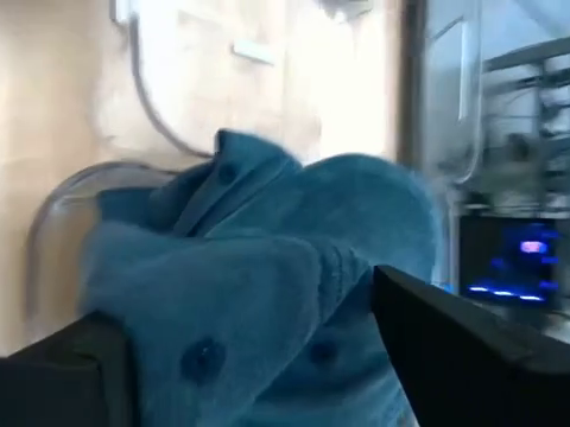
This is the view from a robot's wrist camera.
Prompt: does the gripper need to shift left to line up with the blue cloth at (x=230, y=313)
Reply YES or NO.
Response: YES

